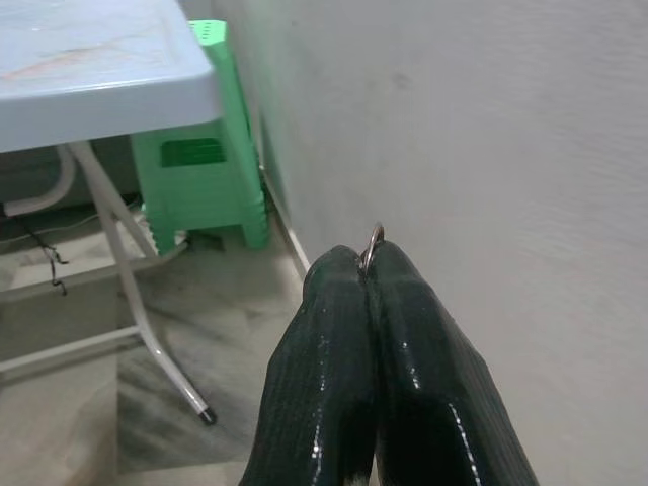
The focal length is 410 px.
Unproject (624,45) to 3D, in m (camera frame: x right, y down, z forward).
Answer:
(0.151, -0.097, 0.208)

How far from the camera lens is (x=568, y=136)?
250 mm

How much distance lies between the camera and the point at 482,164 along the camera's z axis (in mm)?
329

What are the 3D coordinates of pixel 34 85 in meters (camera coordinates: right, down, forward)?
(-0.229, -0.121, 0.328)

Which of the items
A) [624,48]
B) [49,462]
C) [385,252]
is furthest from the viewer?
[49,462]

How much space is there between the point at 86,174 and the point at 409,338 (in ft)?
2.696

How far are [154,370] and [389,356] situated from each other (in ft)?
3.302

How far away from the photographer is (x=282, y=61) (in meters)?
0.847

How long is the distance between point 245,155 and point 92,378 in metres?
0.635

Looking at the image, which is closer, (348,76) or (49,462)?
(348,76)

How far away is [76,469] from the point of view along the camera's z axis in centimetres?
80.4

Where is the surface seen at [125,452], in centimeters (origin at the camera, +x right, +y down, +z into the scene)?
(-39.8, 42.8, 82.6)

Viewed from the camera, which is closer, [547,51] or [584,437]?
[547,51]

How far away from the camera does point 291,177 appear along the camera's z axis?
3.351 ft

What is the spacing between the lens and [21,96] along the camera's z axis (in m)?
0.310

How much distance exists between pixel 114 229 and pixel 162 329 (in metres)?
0.326

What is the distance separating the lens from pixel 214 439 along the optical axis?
2.766ft

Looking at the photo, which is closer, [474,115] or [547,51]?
[547,51]

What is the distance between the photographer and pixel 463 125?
0.338 metres

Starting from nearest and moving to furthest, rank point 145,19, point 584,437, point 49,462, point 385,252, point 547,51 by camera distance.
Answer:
point 385,252 → point 547,51 → point 584,437 → point 145,19 → point 49,462

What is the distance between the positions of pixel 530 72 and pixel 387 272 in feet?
0.810

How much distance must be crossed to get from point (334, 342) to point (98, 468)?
0.967 metres

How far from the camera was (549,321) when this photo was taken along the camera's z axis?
11.96 inches
